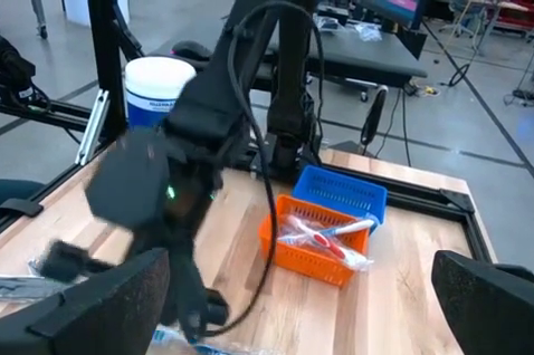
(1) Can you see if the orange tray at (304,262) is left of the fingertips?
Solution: No.
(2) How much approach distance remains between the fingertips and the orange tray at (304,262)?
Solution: Looking down the gripper's axis, the fingertips are behind the orange tray at (304,262) by 14.3 inches.
